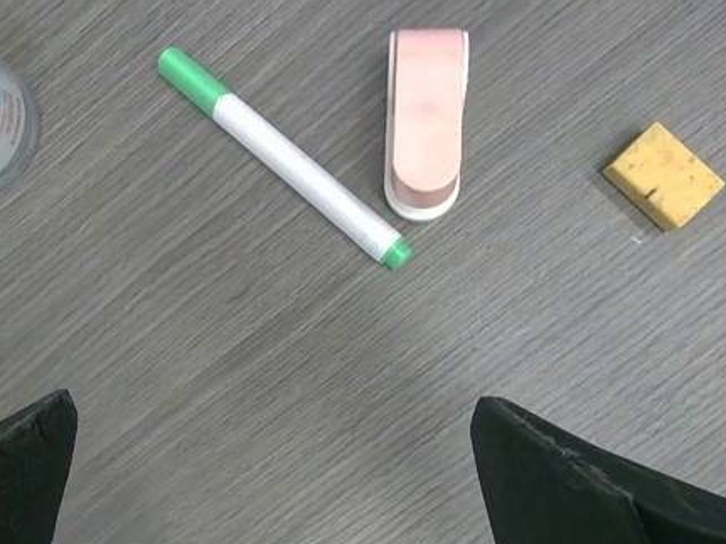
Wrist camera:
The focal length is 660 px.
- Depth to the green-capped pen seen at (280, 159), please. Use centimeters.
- About 25.2 centimeters
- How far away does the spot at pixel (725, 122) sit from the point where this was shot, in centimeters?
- About 25.5 centimeters
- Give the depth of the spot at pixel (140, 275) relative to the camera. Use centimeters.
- About 25.8 centimeters
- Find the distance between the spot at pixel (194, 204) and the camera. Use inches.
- About 10.2 inches
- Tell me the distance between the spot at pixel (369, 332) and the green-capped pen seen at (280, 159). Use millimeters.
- About 74 millimeters
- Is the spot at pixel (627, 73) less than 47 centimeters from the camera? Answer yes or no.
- Yes
